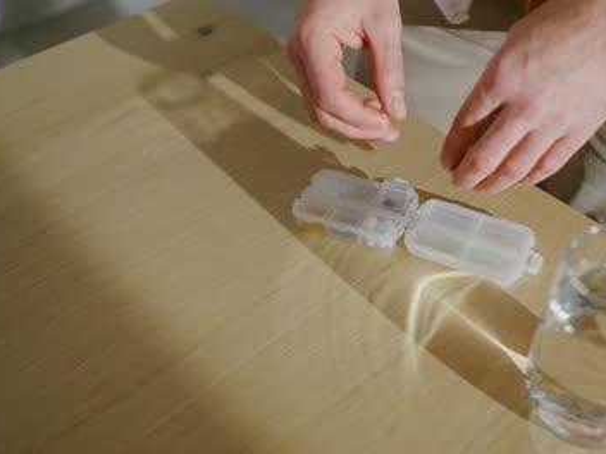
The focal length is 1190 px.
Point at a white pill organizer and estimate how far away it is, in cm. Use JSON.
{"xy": [419, 226], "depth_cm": 75.9}
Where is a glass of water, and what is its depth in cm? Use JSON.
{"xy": [601, 337], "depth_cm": 65.2}
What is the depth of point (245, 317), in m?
0.718
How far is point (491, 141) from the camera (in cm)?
71.4
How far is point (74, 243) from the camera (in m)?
0.756
